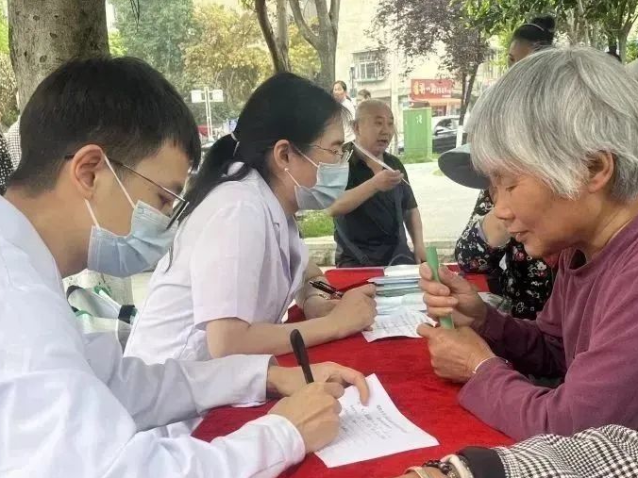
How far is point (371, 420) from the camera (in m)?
1.344
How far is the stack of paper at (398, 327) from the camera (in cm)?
214.5
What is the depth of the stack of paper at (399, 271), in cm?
292.8
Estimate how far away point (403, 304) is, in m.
2.410
